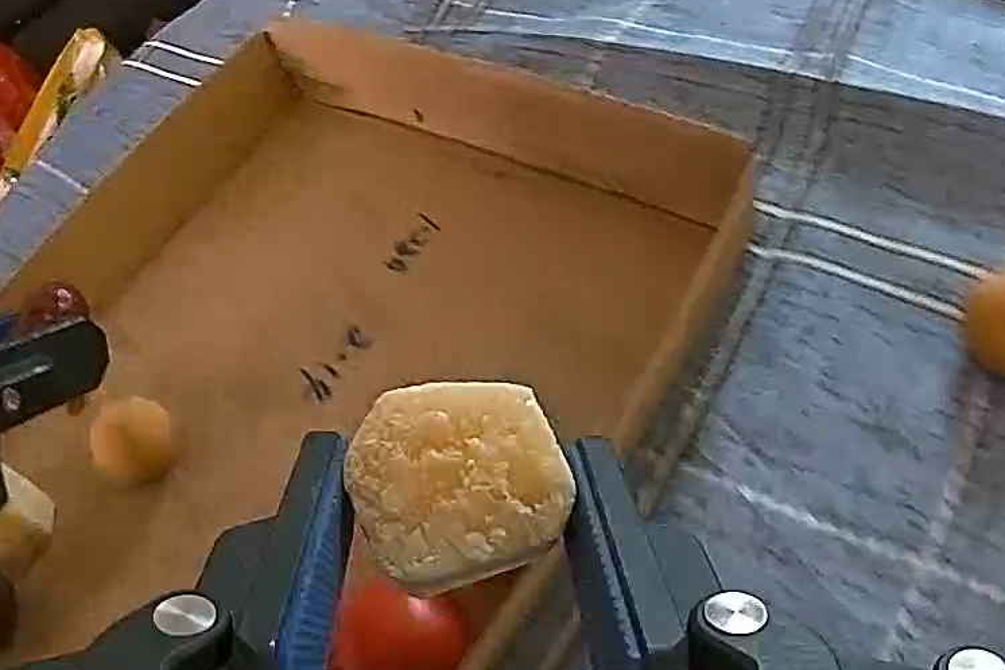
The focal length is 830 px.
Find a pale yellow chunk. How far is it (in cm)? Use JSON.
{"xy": [456, 469], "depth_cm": 10.3}
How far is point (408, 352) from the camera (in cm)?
24.1
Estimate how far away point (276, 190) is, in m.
0.30
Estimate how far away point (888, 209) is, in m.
0.22
